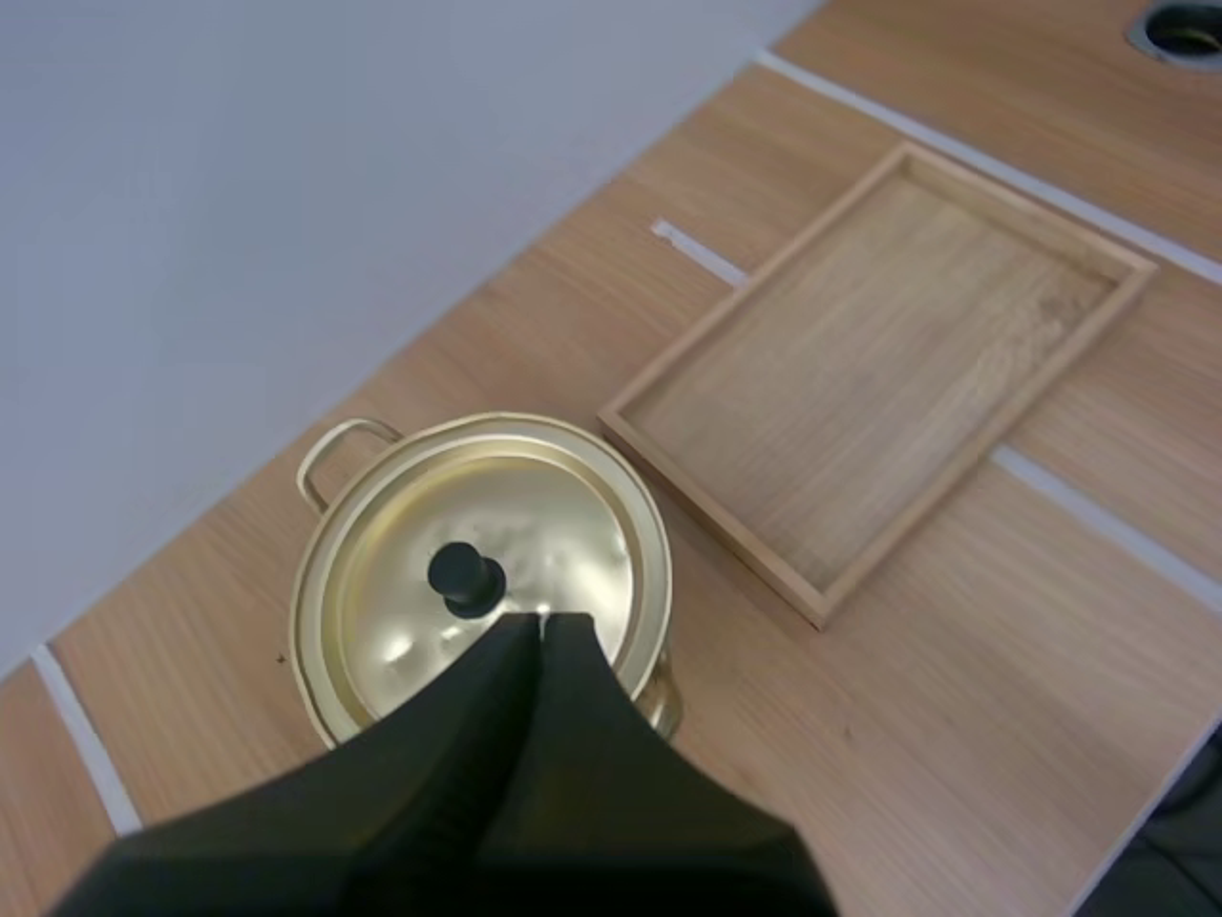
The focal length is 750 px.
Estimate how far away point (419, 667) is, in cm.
30.6
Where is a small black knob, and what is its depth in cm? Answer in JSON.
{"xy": [464, 577], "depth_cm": 29.1}
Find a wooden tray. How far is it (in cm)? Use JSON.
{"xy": [825, 405], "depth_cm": 39.8}
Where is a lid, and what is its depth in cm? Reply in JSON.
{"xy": [485, 516], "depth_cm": 33.1}
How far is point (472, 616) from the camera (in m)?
0.305
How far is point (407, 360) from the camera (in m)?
0.474
